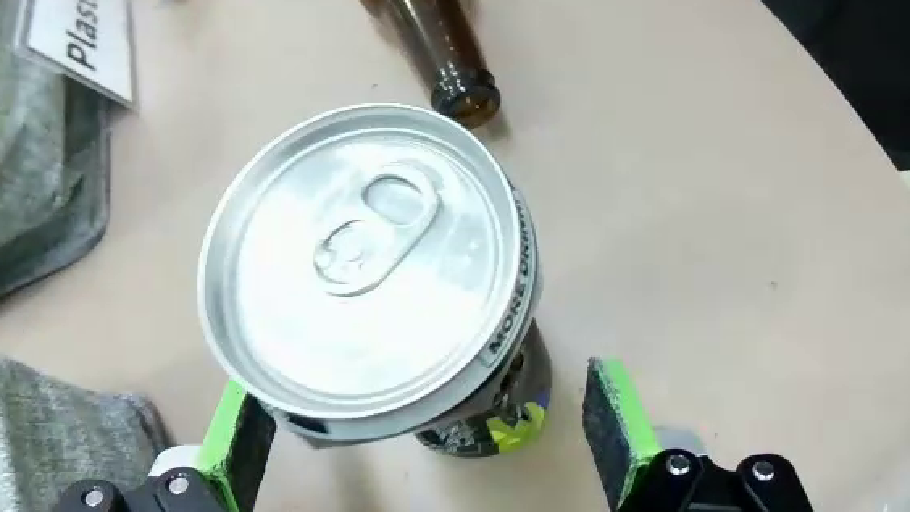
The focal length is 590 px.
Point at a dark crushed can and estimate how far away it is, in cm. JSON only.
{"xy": [371, 285], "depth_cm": 9.3}
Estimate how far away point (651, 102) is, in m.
0.241
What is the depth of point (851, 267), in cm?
19.0
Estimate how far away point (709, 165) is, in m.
0.223
